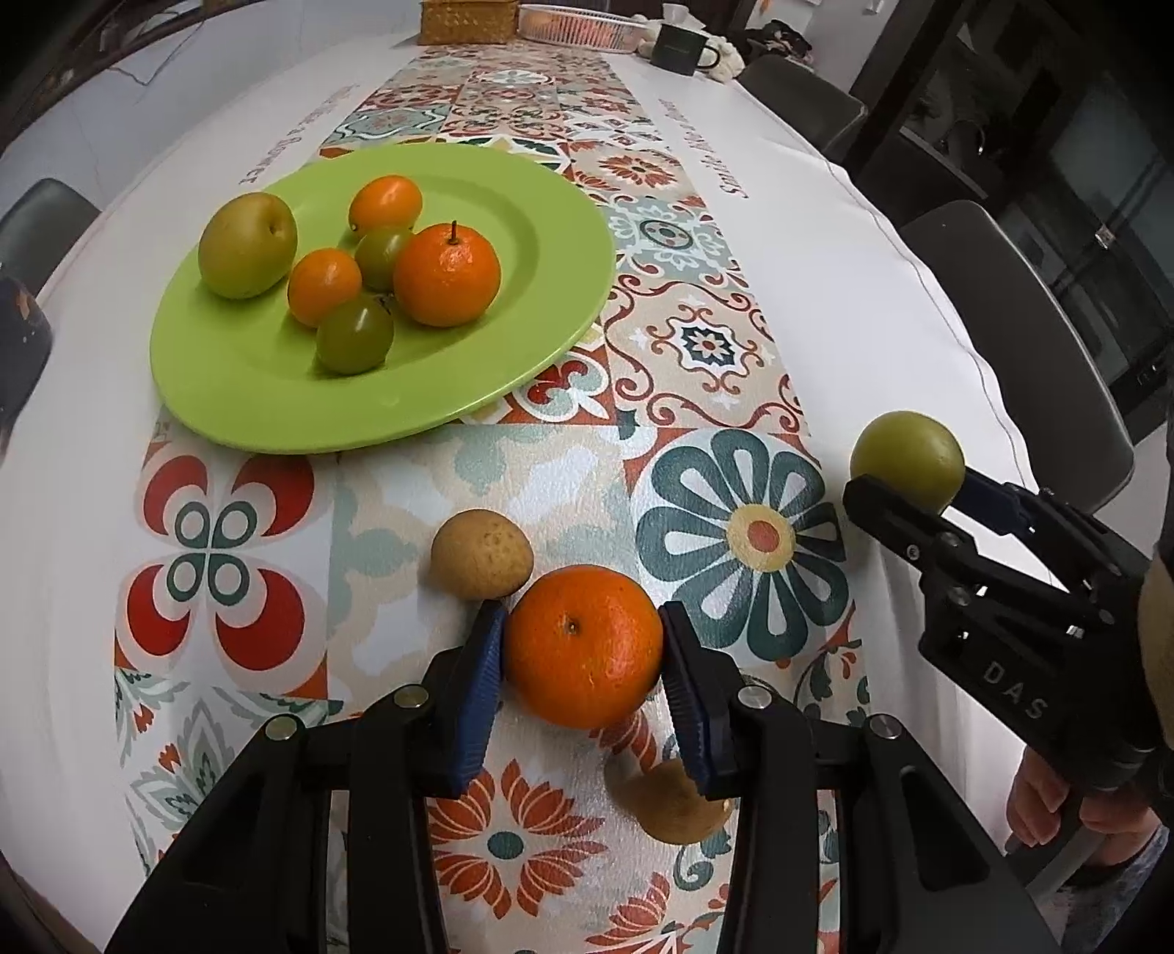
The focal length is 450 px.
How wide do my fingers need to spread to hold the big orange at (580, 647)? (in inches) 1.5
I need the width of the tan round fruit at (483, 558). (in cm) 2.7
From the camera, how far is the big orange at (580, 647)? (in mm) 94
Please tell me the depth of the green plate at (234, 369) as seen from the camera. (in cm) 13.0
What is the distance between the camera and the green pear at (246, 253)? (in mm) 124
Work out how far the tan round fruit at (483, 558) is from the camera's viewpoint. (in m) 0.113
